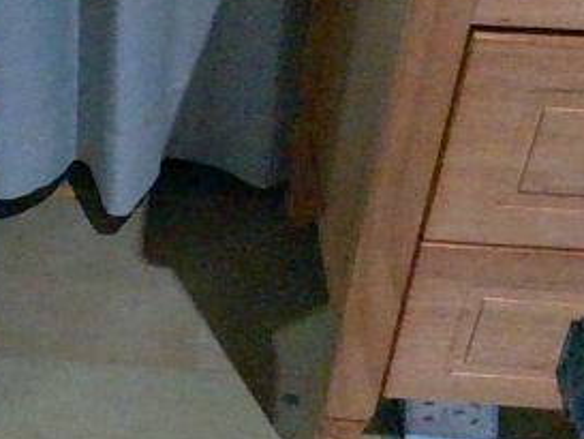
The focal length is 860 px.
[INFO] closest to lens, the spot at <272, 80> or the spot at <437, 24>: spot at <437, 24>
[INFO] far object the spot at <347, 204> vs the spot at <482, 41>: spot at <347, 204>
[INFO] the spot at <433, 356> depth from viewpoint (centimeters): 66.7
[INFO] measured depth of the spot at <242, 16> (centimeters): 90.3
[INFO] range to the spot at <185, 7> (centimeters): 86.8
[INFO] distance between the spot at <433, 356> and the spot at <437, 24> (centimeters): 27.2
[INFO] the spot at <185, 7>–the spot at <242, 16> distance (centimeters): 6.7
